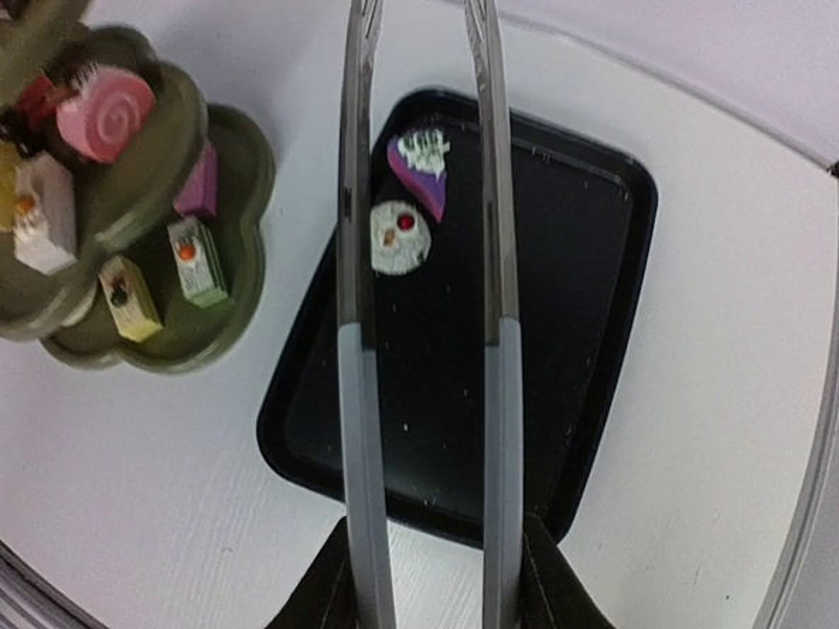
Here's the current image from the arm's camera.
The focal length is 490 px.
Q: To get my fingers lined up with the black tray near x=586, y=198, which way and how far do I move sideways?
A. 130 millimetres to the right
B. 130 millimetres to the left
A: A
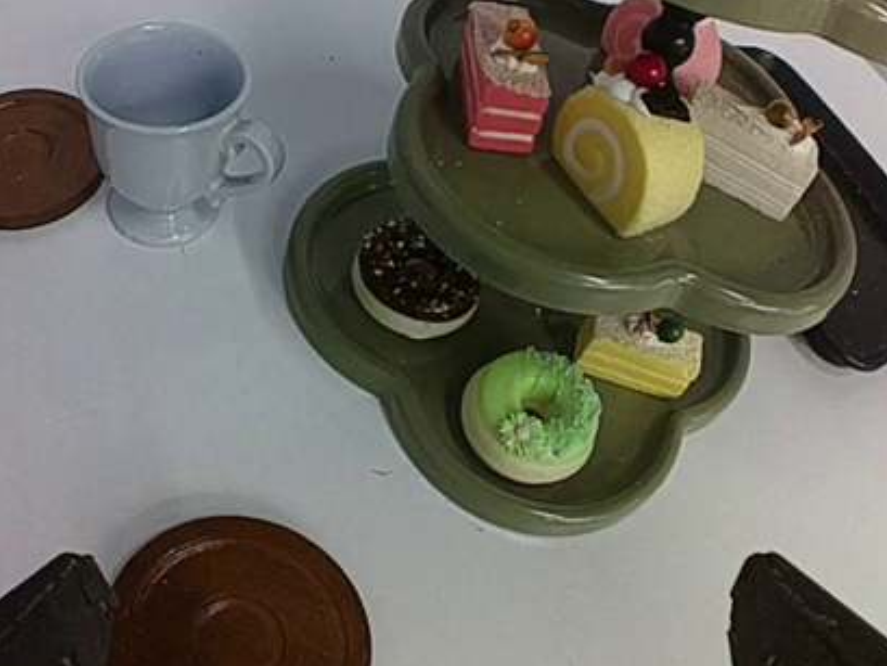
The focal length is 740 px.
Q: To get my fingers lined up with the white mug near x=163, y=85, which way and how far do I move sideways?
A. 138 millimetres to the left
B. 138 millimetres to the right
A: A
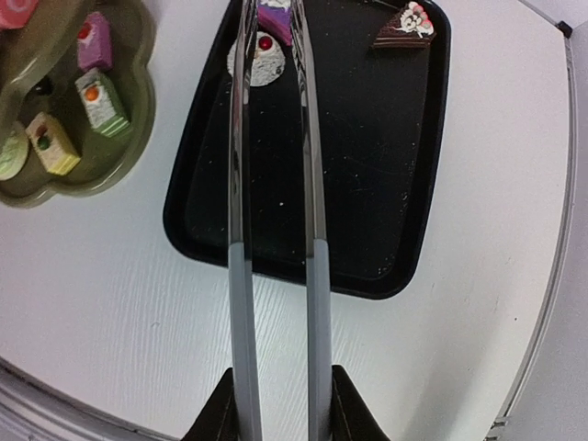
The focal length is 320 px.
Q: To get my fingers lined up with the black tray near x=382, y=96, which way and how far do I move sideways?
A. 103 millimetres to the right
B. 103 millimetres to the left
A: A
